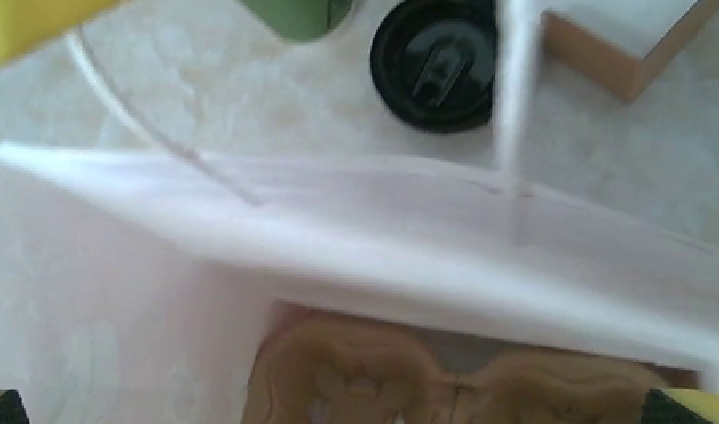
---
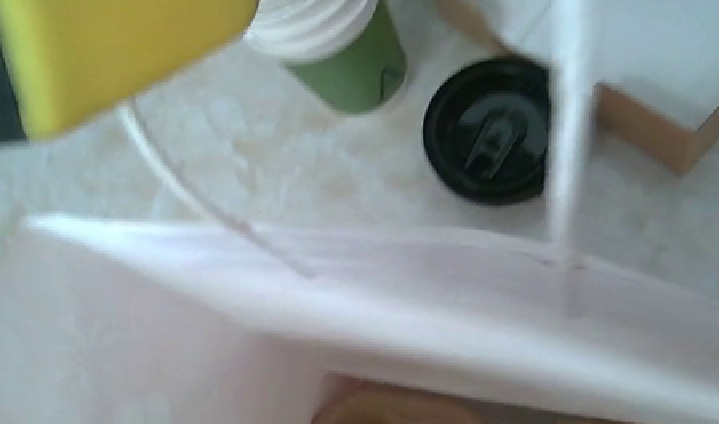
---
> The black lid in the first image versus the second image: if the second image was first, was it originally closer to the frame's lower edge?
Yes
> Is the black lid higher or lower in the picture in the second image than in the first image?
Lower
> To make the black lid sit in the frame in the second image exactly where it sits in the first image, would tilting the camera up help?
No
